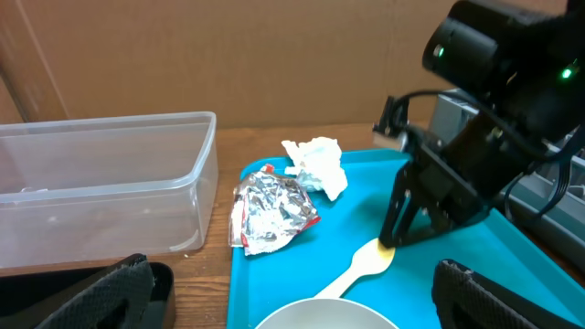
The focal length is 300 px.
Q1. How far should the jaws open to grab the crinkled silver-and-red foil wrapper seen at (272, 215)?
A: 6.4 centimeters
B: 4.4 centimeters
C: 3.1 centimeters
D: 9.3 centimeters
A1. D

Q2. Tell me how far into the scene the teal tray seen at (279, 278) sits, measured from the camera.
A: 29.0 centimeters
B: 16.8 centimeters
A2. A

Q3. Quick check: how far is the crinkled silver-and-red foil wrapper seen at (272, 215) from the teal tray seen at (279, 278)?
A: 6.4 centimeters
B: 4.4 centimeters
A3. A

